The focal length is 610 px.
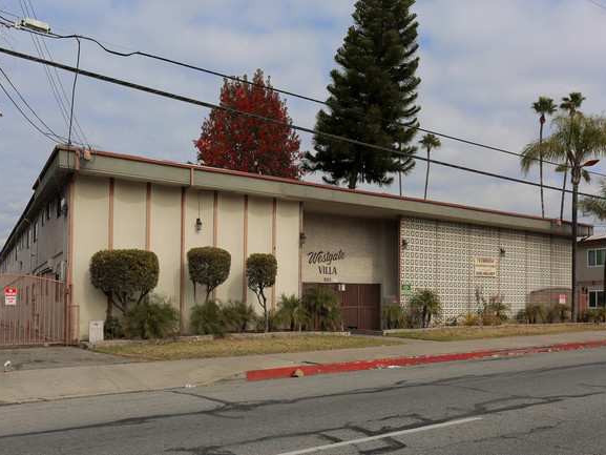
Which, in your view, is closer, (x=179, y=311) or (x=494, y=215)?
(x=179, y=311)

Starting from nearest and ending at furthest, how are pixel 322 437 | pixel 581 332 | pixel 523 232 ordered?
pixel 322 437 → pixel 581 332 → pixel 523 232

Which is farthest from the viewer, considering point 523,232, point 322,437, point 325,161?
point 325,161

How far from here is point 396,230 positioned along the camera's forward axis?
26.2m

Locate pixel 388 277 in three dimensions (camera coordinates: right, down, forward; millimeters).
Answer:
(3647, 2161, 25981)

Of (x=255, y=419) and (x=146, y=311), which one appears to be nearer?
(x=255, y=419)

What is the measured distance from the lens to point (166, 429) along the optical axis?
7.31 metres

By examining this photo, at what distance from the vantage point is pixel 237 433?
7051 mm

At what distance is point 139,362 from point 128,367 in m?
0.79

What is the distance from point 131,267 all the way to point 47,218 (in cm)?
665

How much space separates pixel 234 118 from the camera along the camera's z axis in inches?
1645

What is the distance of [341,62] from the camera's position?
41279 millimetres

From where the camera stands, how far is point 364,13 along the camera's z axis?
40.6 meters

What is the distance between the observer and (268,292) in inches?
818

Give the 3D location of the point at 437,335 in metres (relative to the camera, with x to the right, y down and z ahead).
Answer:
(4.60, 3.70, 20.71)

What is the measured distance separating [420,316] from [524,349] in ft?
25.9

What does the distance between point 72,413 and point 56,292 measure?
9.99m

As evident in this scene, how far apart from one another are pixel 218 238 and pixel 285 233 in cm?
264

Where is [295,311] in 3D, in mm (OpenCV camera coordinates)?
(-250, 2851, 20563)

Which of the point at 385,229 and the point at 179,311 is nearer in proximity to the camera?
the point at 179,311

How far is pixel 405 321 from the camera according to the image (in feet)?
78.9

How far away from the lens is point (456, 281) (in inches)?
1052

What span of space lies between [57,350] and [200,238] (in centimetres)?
569
